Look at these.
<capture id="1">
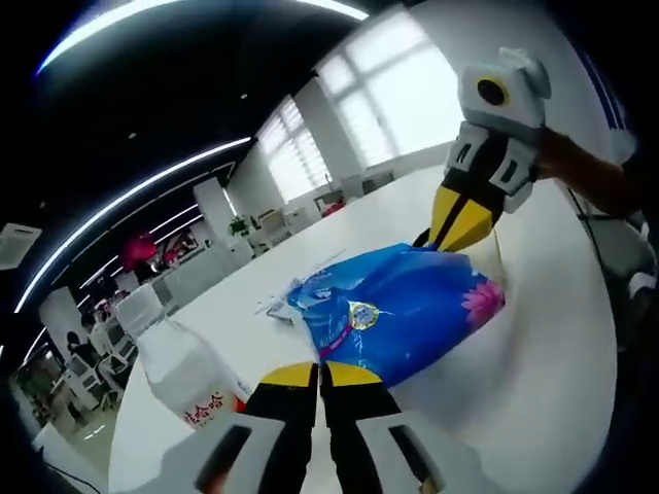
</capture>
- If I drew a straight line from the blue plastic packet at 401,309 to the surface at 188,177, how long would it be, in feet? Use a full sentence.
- A string stretched from the blue plastic packet at 401,309 to the surface at 188,177 would measure 19.2 ft.
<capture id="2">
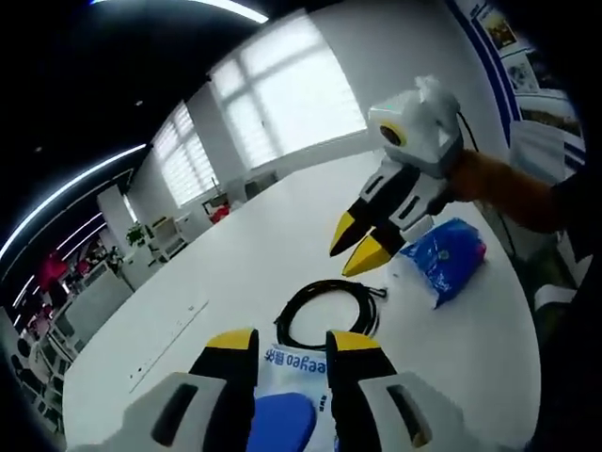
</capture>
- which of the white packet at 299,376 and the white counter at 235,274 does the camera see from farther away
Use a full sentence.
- As for the white packet at 299,376 and the white counter at 235,274, the farther away is the white counter.
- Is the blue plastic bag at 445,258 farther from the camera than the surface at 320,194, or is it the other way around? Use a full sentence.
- For the blue plastic bag at 445,258 versus the surface at 320,194, the deeper object is the surface at 320,194.
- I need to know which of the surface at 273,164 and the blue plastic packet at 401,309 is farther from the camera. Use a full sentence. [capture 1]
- Of the surface at 273,164 and the blue plastic packet at 401,309, the camera is farther from the surface at 273,164.
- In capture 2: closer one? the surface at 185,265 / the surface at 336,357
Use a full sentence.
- Between the surface at 185,265 and the surface at 336,357, the lens is nearest to the surface at 336,357.
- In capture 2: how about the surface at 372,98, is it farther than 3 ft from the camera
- Yes.
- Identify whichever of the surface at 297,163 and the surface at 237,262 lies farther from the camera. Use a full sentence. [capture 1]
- Between the surface at 297,163 and the surface at 237,262, the greater distance from the camera belongs to the surface at 297,163.
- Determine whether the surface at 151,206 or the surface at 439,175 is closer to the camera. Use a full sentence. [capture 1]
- Of the surface at 151,206 and the surface at 439,175, the one in front from the camera's view is the surface at 439,175.
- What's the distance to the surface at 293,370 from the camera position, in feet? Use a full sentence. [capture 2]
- The camera is separated from the surface at 293,370 by 0.6 ft.
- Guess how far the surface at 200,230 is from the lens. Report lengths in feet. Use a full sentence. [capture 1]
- The distance between the lens and the surface at 200,230 is 17.9 ft.
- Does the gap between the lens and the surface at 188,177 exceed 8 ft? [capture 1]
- Yes.
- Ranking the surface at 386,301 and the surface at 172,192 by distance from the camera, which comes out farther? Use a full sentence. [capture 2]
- Of the pair the surface at 386,301 and the surface at 172,192, the one farther out is the surface at 172,192.
